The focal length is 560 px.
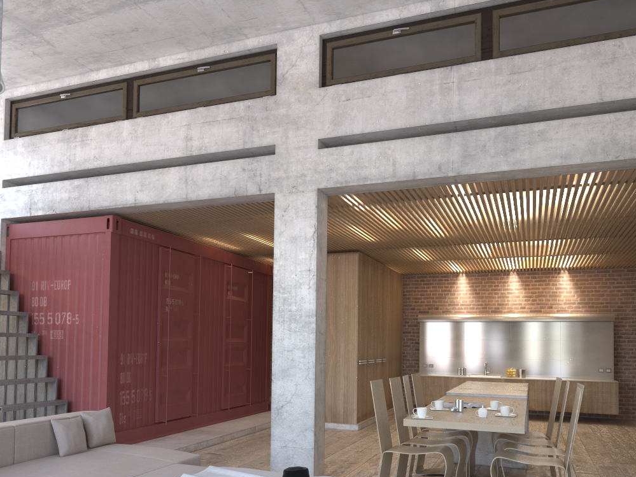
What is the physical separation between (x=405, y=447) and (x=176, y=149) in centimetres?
450

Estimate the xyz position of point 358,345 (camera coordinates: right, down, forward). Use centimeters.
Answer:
(73, 193, 995)

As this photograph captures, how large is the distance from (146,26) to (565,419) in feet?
34.7

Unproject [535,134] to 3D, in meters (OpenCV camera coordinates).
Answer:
(2.10, -0.99, 5.62)

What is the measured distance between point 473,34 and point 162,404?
6318 mm

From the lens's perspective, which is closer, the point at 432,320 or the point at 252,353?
the point at 252,353

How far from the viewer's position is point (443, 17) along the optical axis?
248 inches

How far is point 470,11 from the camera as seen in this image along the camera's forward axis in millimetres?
6192

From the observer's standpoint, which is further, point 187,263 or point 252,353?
point 252,353

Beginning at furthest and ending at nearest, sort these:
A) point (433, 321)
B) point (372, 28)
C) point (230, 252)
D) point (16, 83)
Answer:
point (433, 321)
point (230, 252)
point (16, 83)
point (372, 28)

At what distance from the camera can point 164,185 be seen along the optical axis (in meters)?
7.13

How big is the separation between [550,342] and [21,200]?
10.4m

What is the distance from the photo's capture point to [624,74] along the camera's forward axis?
5.44 meters

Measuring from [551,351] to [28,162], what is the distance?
10528 millimetres

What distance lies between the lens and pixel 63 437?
16.0ft

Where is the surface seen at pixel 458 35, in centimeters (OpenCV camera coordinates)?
(146, -208, 621)

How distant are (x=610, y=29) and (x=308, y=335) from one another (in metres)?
4.19

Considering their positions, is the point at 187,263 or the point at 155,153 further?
the point at 187,263

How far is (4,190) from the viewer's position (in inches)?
321

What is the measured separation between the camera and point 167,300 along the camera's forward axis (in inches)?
331

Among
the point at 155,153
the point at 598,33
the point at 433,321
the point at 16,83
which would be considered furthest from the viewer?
the point at 433,321

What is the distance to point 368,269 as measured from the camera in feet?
35.4

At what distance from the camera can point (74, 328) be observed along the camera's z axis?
7435mm
